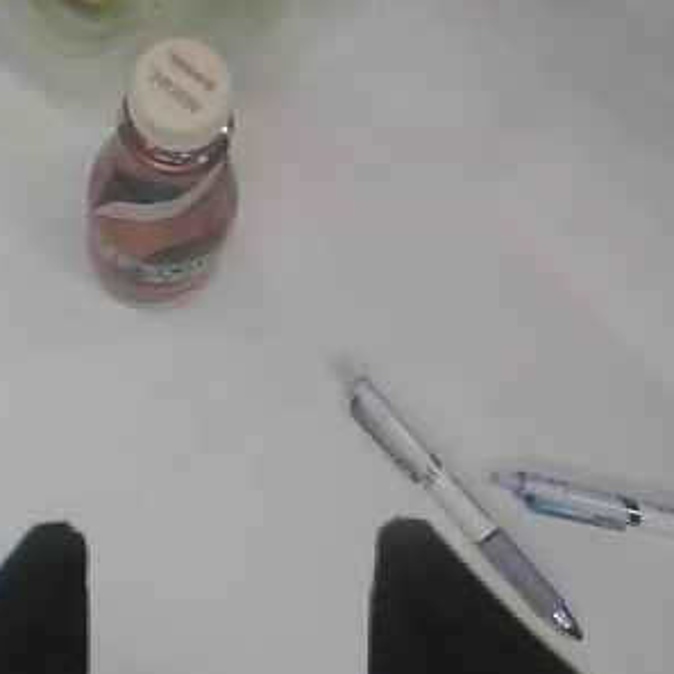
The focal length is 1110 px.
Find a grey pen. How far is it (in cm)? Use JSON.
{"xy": [407, 448], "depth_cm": 47.2}
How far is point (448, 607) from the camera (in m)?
0.097
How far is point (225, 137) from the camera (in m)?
0.353
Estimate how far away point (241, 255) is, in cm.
49.5
